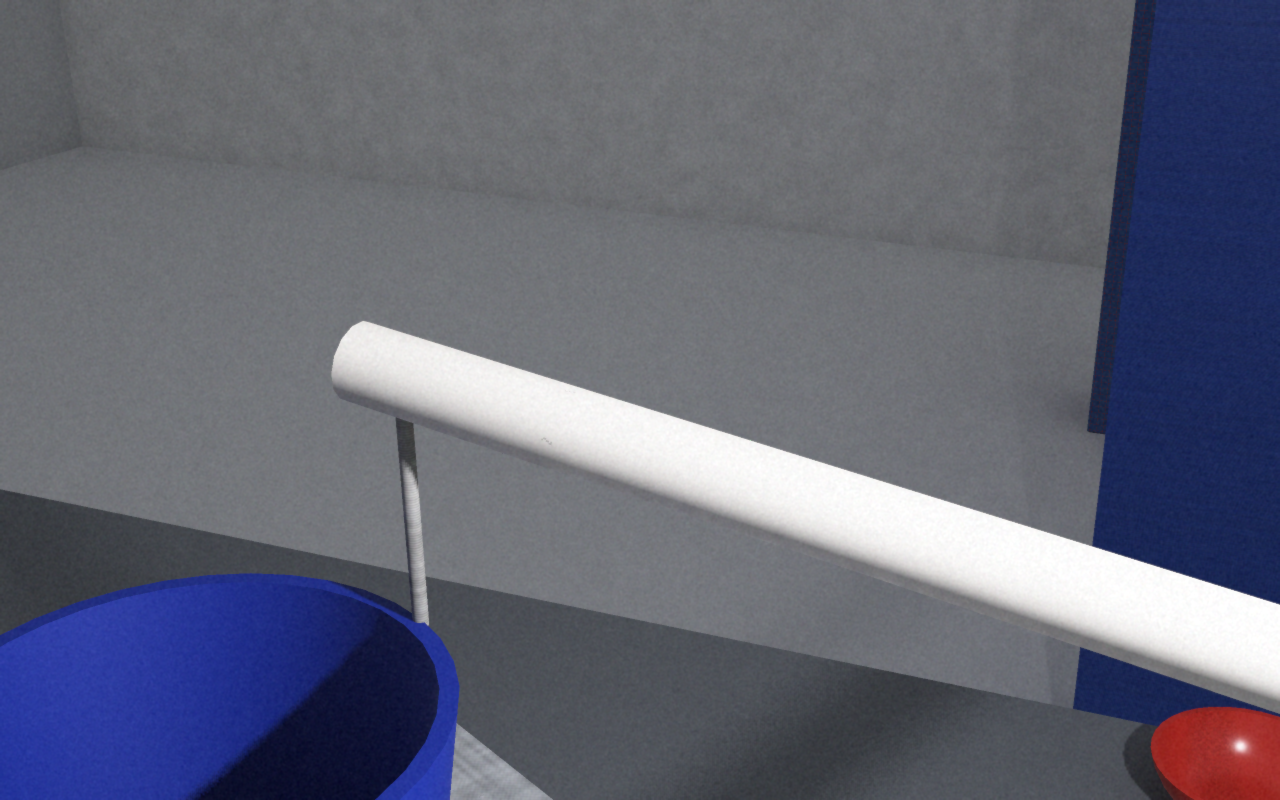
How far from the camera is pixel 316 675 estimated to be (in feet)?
0.840

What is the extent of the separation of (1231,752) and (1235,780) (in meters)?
0.014

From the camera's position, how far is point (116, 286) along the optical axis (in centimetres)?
352.0

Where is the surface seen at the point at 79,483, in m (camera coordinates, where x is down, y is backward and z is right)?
(0.142, -2.547, -0.952)

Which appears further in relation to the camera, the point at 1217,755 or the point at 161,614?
the point at 1217,755

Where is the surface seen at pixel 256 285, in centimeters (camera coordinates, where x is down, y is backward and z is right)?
(-26.8, -351.3, -89.8)

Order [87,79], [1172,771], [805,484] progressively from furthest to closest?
1. [87,79]
2. [1172,771]
3. [805,484]

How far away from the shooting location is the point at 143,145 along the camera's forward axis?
4730 mm

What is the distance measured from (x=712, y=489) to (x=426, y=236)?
3729mm

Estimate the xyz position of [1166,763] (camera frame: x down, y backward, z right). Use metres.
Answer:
(0.163, -0.673, 0.236)

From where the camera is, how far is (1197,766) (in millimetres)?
684

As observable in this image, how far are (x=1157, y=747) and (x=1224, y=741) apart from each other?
0.153 feet

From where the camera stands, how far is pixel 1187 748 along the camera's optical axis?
686 mm

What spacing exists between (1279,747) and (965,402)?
7.103 ft

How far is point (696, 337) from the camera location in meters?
3.156

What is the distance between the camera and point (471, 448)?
2657 mm

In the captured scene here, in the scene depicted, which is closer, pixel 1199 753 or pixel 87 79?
pixel 1199 753

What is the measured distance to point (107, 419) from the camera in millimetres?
2797

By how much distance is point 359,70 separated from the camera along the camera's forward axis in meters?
4.270

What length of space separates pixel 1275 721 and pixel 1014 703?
0.120m

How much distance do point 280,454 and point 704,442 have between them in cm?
252.6

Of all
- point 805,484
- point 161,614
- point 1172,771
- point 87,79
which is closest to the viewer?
point 805,484

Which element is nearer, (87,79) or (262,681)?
(262,681)
